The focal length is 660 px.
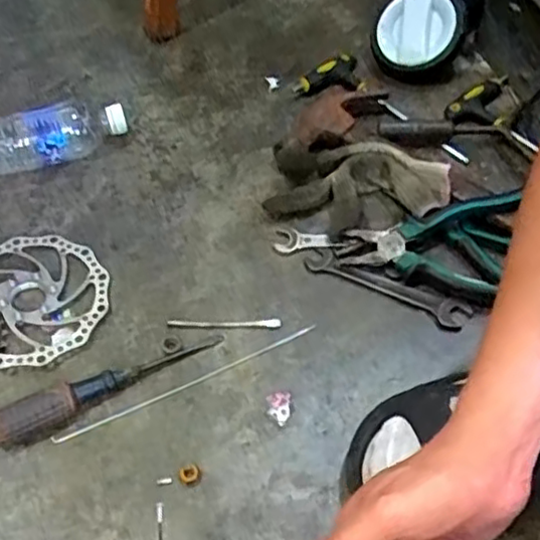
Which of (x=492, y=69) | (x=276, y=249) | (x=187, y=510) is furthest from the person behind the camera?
(x=492, y=69)

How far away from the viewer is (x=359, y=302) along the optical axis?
2.083ft

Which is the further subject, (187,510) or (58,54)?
(58,54)

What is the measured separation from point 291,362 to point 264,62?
41.5 centimetres

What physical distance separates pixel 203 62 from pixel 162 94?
0.229ft

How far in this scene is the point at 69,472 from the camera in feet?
1.81

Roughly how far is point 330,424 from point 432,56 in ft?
1.46

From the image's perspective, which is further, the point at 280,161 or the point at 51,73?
the point at 51,73

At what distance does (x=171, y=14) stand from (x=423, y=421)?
0.60 metres

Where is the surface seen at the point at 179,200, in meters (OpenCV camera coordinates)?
(-0.097, -0.075, 0.711)

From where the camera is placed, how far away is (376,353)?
1.999 feet

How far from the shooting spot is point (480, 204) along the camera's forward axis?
0.65 metres

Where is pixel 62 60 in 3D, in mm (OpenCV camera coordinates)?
(-268, -271, 846)

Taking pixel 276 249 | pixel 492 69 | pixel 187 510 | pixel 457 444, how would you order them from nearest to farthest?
pixel 457 444 → pixel 187 510 → pixel 276 249 → pixel 492 69

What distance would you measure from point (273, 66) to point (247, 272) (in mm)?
309

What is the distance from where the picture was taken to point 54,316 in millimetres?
623

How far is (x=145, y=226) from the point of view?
69.7 cm

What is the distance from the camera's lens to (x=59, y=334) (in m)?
0.61

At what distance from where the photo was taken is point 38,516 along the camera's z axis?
533 mm

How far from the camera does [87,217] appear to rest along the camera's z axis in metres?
0.70

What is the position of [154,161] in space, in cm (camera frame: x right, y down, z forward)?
(-13.0, -12.2, 74.3)

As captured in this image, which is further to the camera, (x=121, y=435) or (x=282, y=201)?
(x=282, y=201)

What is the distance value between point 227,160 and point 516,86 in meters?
0.35
